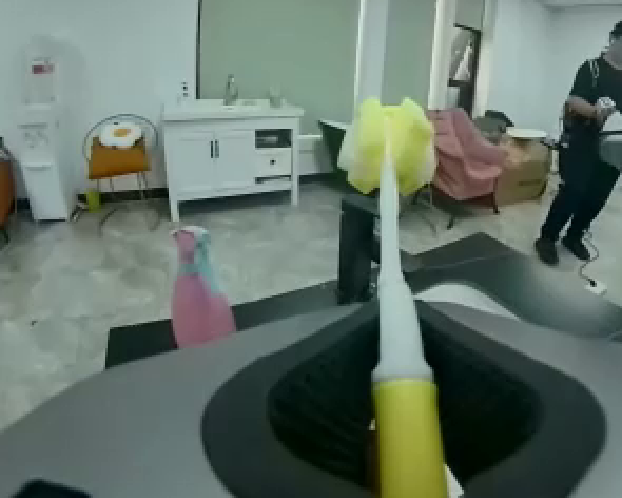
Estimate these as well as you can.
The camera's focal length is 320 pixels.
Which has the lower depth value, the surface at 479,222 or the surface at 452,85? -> surface at 479,222
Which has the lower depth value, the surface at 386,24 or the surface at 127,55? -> surface at 127,55
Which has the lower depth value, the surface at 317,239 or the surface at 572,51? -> surface at 317,239
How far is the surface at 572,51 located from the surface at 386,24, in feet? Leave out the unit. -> 10.2
